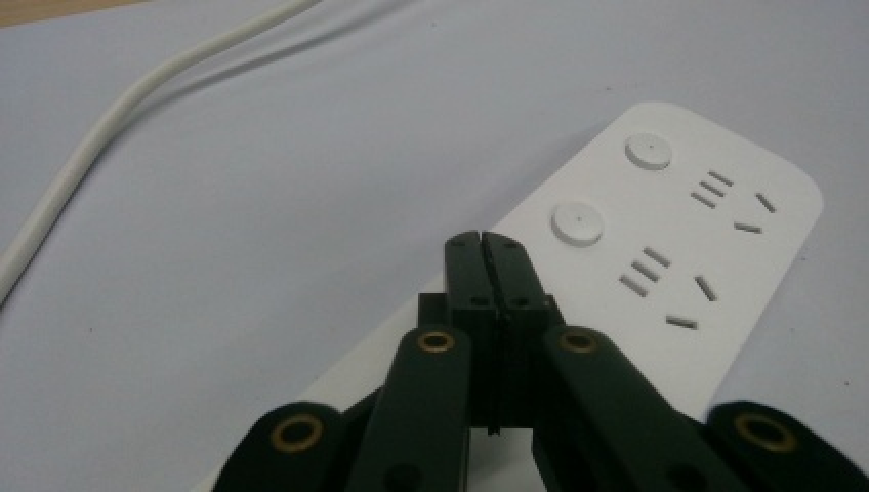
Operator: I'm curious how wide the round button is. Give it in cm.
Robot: 1.5 cm
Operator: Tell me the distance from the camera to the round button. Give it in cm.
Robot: 12.6 cm
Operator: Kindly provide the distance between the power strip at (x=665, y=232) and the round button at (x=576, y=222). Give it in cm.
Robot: 2.6 cm
